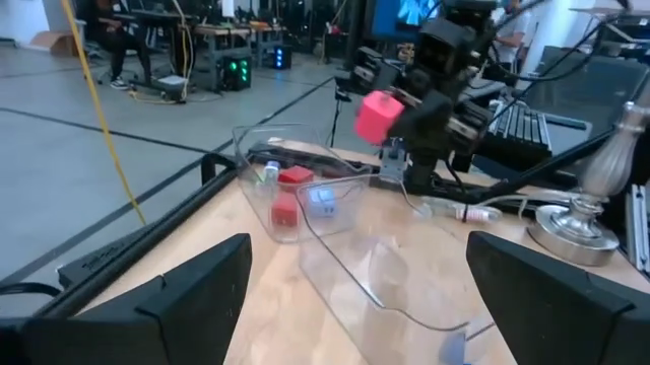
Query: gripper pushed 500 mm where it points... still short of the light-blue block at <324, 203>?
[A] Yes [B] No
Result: [B] No
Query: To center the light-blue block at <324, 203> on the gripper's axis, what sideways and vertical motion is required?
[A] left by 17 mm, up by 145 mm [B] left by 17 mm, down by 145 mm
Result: [B] left by 17 mm, down by 145 mm
